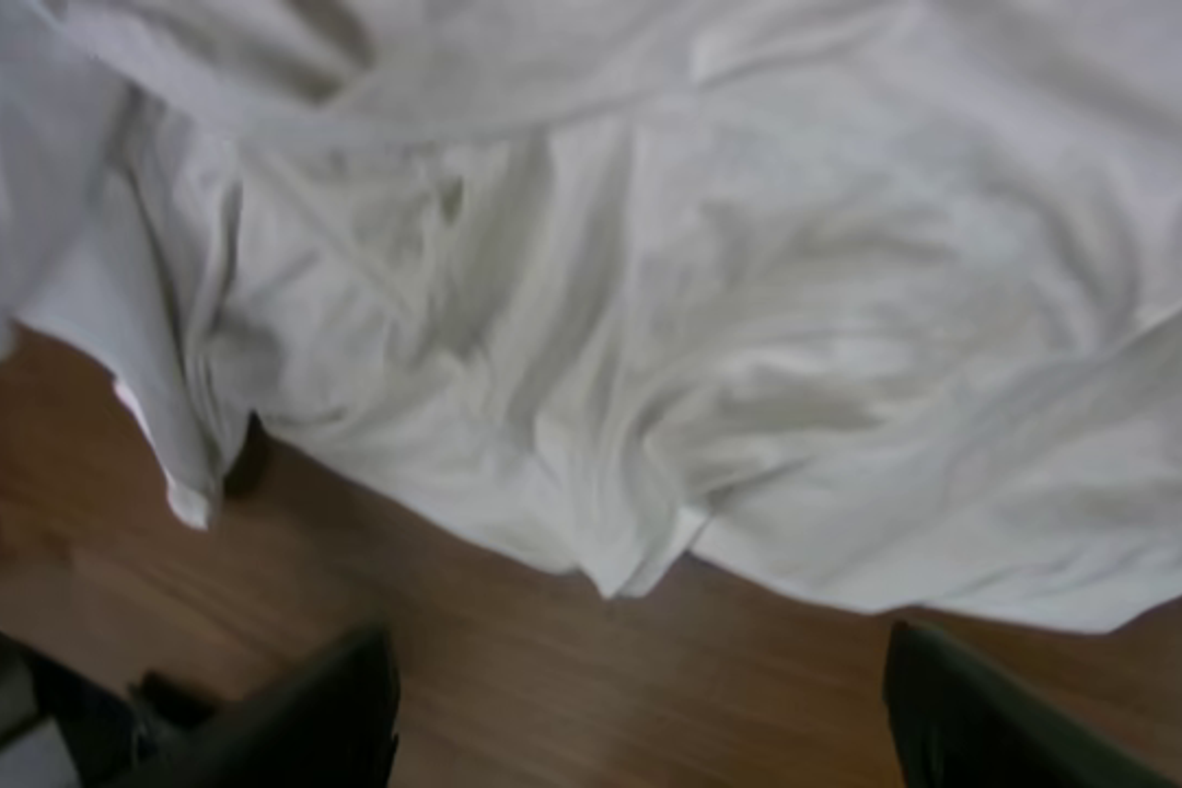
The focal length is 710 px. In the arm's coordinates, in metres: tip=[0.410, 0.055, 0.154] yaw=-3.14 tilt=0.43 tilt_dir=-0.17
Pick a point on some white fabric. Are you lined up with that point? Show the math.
White fabric: pixel (841, 294)
Where the gripper would land: (860, 344)
Gap right in the image ≈ -0.008 m
Gap up in the image ≈ 0.015 m
Image right, in the arm's axes = (cos(yaw), sin(yaw)) = (cos(-3.14), sin(-3.14)) = (-1.000, -0.002)
Image up, in the arm's axes = (-sin(yaw), cos(yaw)) = (0.002, -1.000)
Move = gap right * image right + gap up * image up = -0.008 * (-1.000, -0.002) + 0.015 * (0.002, -1.000) = (0.008, -0.015) m
Target = tip + move = (0.410, 0.055) + (0.008, -0.015) = (0.418, 0.040) m
Length of the move = sqrt(0.008^2 + (-0.015)^2) = 0.017 m
Lined up (within 0.02 m)? 0.017 < 0.02, so yes
